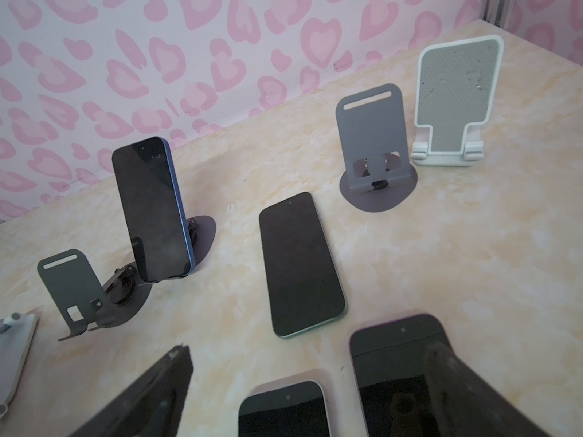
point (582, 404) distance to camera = 13.3 cm
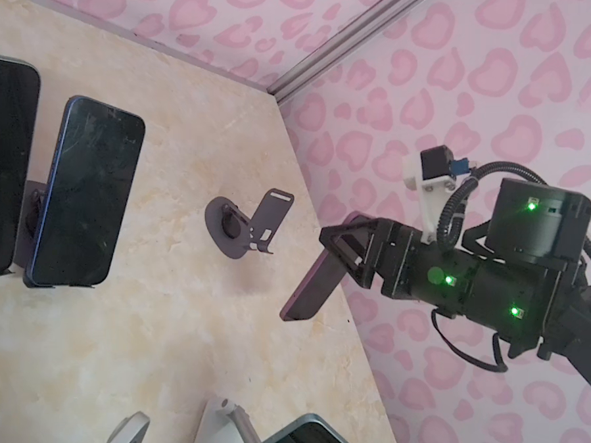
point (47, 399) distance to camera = 34.0 cm
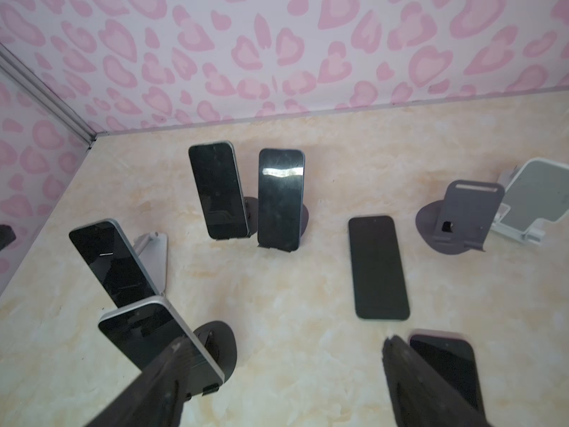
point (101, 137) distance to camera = 68.0 cm
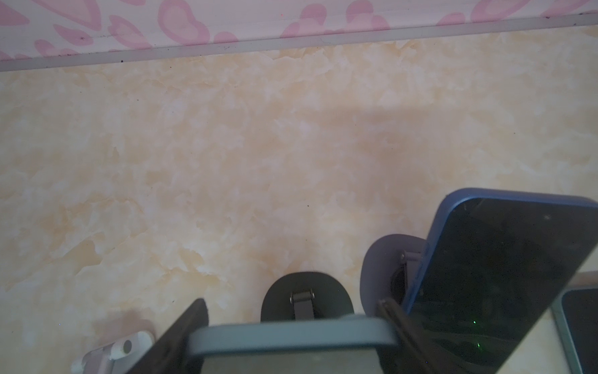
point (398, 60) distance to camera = 25.6 cm
